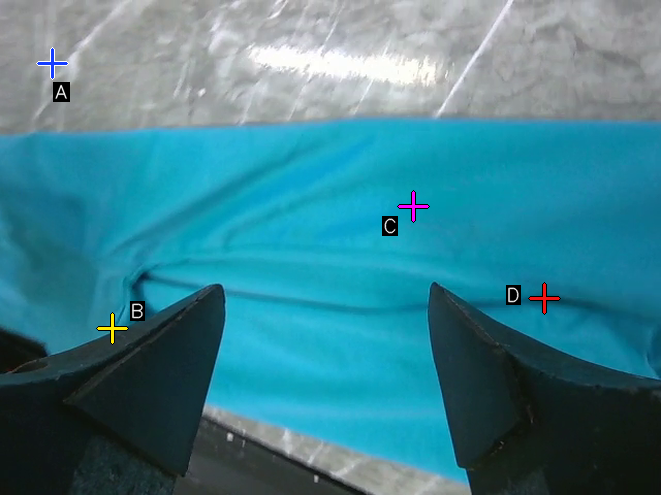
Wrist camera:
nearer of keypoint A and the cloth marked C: The cloth marked C.
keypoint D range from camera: 21 cm.
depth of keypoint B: 33 cm.
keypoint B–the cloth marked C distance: 26 cm.
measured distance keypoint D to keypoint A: 38 cm.
